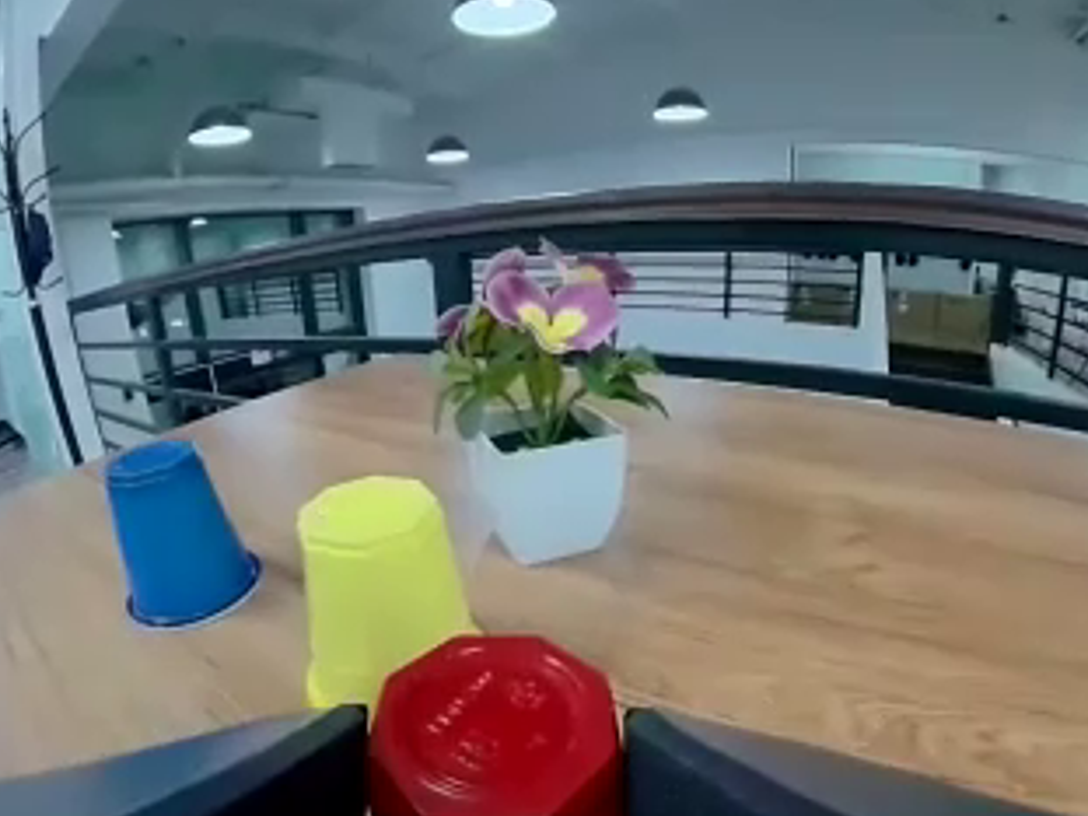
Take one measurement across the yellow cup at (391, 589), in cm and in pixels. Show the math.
Actual size ~ 5.0 cm
Opposite edges: (309, 595), (460, 585)
Size in the image = sqrt((460 - 309)**2 + (595 - 585)**2) = 151 px
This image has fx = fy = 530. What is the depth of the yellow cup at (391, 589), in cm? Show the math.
Distance from the camera = focal length * actual size / size in the image = 530 * 5.0 / 151 = 17.5 cm
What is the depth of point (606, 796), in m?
0.082
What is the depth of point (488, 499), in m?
0.267
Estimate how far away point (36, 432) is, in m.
2.149
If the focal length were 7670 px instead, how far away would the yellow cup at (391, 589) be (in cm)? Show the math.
Distance from the camera = focal length * actual size / size in the image = 7670 * 5.0 / 151 = 254.0 cm
